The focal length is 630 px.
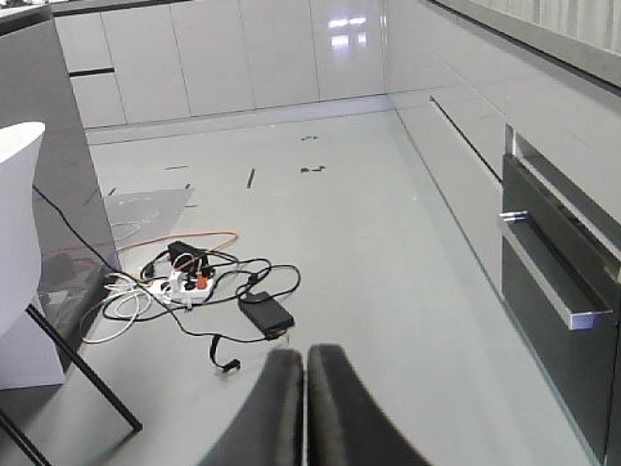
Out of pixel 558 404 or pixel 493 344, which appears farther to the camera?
pixel 493 344

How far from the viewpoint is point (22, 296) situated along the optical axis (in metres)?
1.08

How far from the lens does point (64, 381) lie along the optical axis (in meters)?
1.68

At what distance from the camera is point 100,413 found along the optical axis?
5.074 feet

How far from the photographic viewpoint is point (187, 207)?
2714 mm

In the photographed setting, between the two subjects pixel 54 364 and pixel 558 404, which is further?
pixel 54 364

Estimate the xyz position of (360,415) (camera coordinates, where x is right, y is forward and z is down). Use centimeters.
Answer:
(0.7, 8.9, 2.5)

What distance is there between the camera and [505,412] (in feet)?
4.42

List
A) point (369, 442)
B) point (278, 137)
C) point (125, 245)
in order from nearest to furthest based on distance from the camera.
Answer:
1. point (369, 442)
2. point (125, 245)
3. point (278, 137)

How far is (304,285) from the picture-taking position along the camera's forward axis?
1.95 meters

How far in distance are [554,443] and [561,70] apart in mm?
708

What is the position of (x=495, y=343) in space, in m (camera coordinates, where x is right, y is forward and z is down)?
(0.450, 1.560, 0.267)

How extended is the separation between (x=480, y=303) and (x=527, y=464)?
567 mm

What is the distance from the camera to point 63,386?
1665 millimetres

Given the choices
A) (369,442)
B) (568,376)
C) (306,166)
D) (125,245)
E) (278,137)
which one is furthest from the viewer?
(278,137)

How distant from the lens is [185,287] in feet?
6.69

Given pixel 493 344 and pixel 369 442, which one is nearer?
pixel 369 442

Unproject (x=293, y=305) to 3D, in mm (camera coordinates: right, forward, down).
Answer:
(-49, 1850, 211)

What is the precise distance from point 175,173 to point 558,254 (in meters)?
2.33

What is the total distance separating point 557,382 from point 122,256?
5.344 ft

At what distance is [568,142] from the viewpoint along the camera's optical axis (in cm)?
103.5

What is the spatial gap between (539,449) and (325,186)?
5.436 ft

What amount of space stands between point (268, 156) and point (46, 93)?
151.9cm
